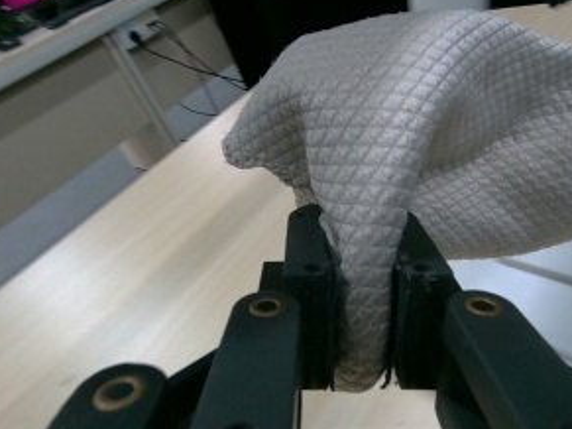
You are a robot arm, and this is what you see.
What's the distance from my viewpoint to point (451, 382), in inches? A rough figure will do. Somewhere near 3 inches.
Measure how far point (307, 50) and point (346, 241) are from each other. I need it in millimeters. Just about 52 millimeters.
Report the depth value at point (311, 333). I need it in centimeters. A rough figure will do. Close to 8 centimeters.
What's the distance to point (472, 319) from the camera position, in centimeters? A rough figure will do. Estimated at 6 centimeters.
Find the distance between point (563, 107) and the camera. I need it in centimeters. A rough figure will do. Estimated at 10 centimeters.
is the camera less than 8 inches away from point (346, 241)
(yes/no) yes
